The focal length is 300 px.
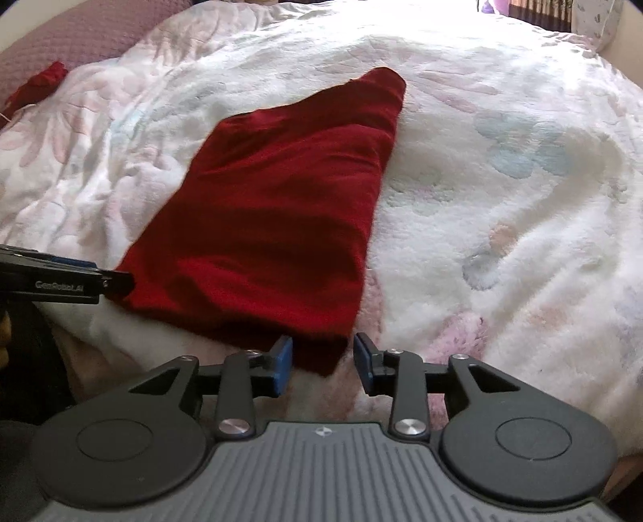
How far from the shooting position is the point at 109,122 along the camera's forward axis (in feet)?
1.618

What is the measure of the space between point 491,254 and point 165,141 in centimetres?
48.9

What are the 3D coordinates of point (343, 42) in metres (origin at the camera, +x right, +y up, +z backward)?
(0.039, 0.536, -0.546)

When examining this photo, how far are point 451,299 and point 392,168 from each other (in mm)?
157

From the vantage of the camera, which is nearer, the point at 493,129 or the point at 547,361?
the point at 547,361

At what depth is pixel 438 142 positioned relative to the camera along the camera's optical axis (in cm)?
29.3

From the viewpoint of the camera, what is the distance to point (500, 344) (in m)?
0.156

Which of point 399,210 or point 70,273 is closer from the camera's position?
point 70,273

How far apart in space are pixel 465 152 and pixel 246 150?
23.2cm

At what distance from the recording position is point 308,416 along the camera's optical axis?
14.9 cm

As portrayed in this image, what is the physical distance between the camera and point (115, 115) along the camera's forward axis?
506mm

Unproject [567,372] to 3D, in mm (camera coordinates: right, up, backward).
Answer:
(142, -59, -127)

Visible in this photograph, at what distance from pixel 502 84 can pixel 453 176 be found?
1.024ft

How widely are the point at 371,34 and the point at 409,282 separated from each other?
0.701m

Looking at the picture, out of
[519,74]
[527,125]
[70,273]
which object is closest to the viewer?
[70,273]

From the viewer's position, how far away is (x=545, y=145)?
10.56 inches

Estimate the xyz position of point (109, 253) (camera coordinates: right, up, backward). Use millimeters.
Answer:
(-218, 19, -242)

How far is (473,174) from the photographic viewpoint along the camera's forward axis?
0.263 metres

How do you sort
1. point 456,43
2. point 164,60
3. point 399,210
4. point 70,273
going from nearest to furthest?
point 70,273, point 399,210, point 456,43, point 164,60

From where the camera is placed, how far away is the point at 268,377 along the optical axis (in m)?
0.087

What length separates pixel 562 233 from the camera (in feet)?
0.660

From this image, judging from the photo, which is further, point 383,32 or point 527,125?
point 383,32

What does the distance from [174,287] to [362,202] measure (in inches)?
5.93
